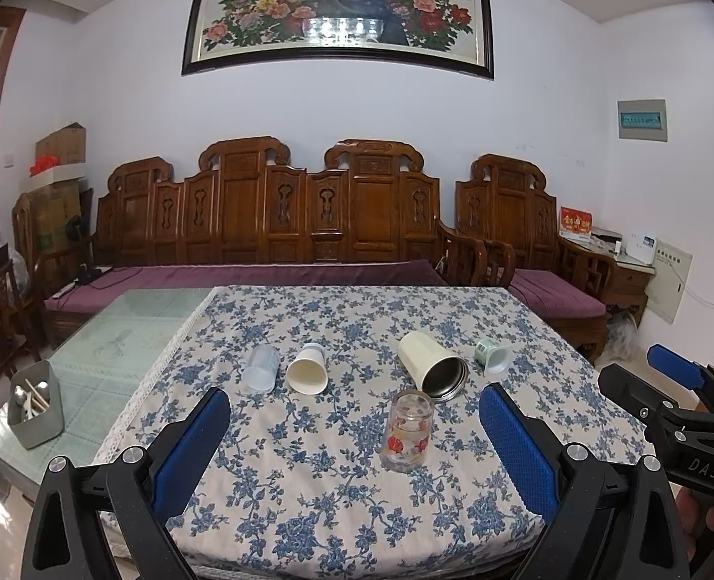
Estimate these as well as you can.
the point at (375, 99) depth beyond the point at (238, 438) (feet) = 3.4
range to the point at (317, 260) (feet) = 5.2
the point at (366, 434) z-depth (feet) = 1.4
distance between the point at (375, 99) and the point at (239, 549) (feet) = 5.9
the point at (509, 195) depth value (feet) = 5.2
farther item, the point at (239, 549) vs the point at (330, 184) = point at (330, 184)
